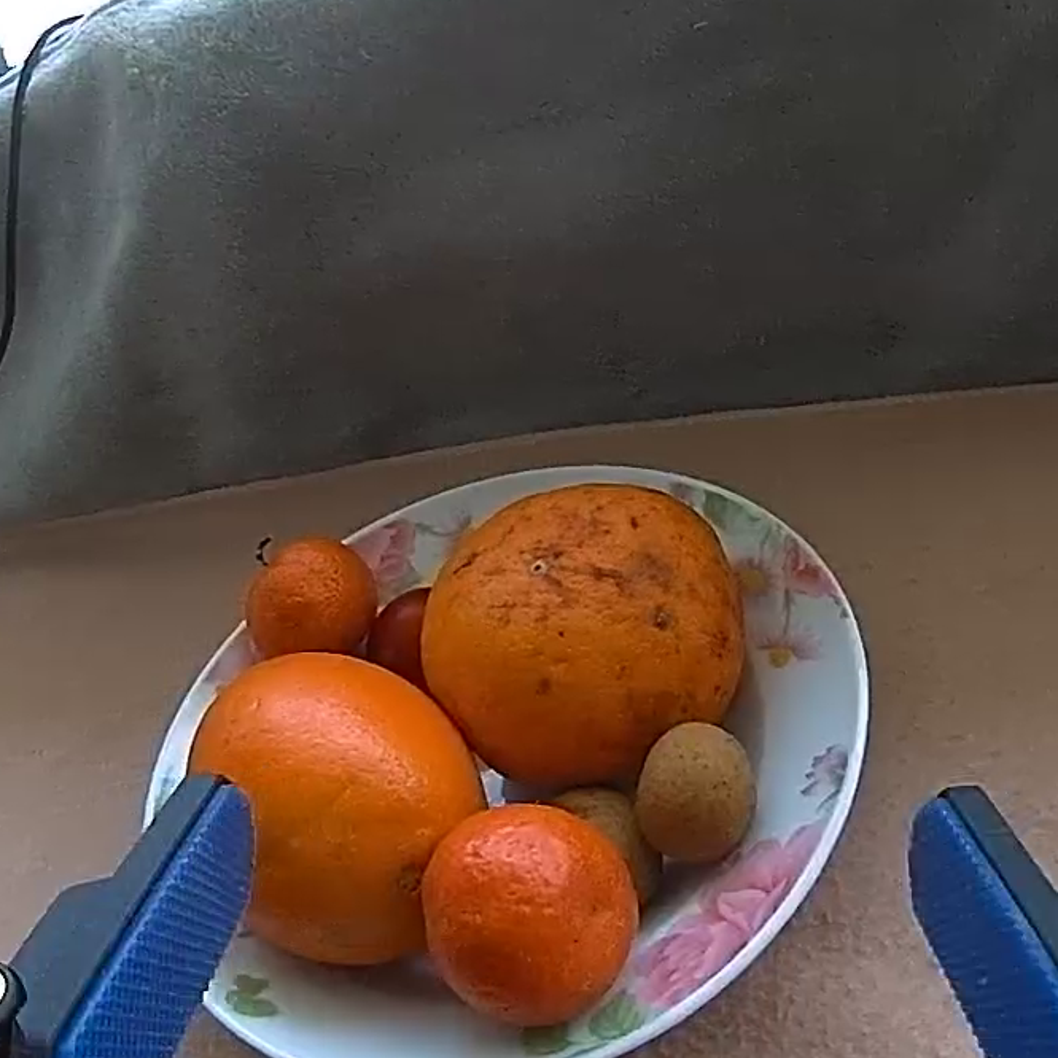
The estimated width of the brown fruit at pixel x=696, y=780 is 2.3 cm.
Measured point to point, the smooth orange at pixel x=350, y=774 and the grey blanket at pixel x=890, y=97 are 20.7 cm apart.
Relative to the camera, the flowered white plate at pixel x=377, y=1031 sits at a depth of 17.4 cm.
